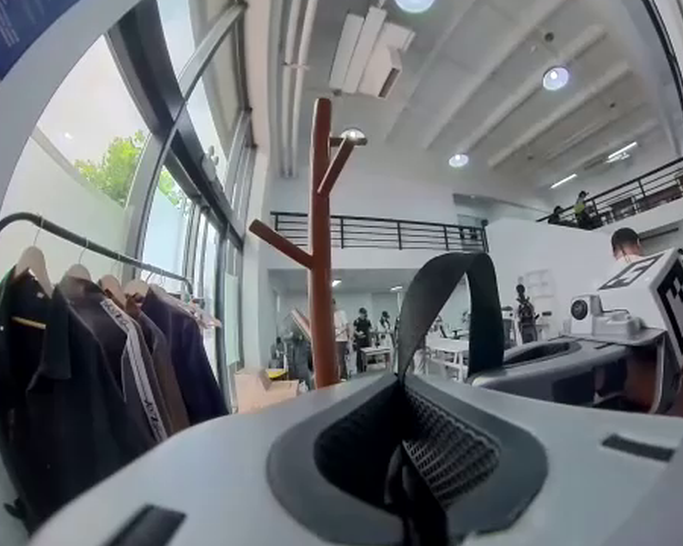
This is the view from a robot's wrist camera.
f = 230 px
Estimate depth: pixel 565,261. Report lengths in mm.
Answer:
3489 mm
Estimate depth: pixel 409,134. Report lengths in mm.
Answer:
5153 mm
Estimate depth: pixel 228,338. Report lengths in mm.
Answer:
3038 mm
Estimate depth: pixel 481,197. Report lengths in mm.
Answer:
5835 mm
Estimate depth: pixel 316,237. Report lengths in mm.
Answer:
315 mm
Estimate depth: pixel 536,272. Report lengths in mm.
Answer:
4134 mm
